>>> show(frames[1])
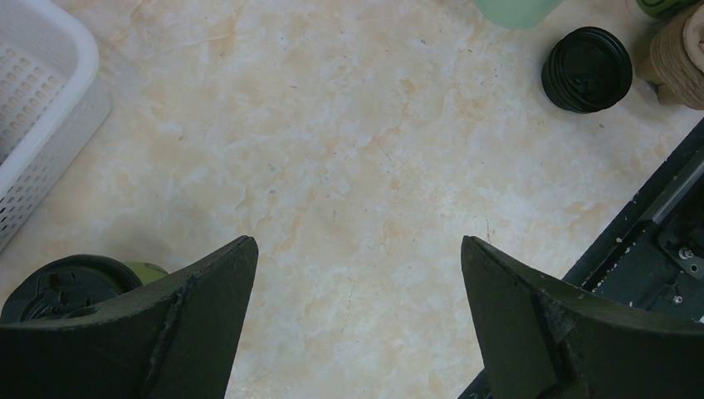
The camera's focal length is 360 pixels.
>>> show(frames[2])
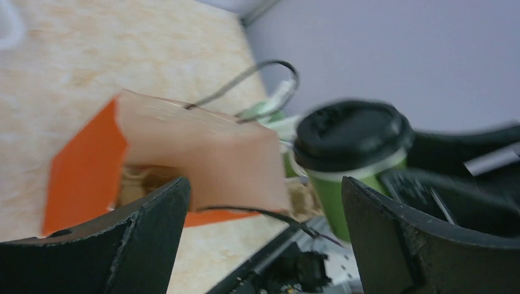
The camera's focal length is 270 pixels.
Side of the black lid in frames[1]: right.
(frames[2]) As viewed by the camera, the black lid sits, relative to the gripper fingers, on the right.
